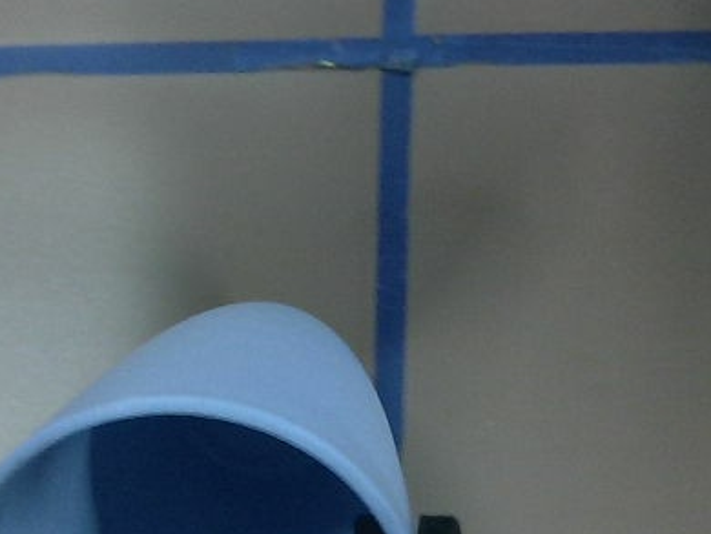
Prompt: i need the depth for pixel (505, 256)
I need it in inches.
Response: about 10.2 in

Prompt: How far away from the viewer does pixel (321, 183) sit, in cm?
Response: about 25.3 cm

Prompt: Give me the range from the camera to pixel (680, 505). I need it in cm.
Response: about 27.0 cm

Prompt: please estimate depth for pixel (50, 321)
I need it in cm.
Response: about 25.6 cm

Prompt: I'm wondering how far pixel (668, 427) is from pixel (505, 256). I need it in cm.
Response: about 7.5 cm

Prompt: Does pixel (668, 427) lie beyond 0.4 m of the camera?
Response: no

